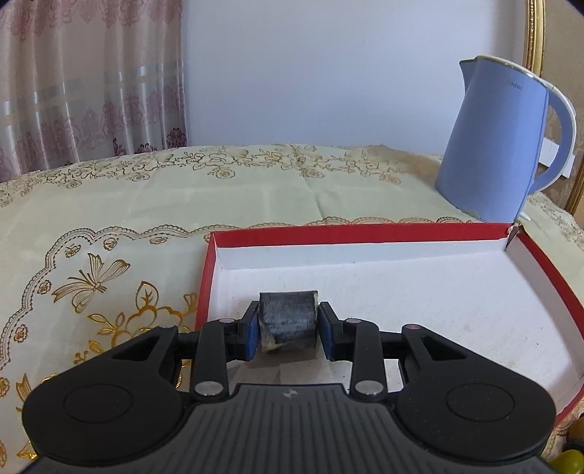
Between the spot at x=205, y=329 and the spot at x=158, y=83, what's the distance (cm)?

115.3 cm.

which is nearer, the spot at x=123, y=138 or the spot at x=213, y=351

The spot at x=213, y=351.

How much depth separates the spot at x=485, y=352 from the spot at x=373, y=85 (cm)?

63.1 cm.

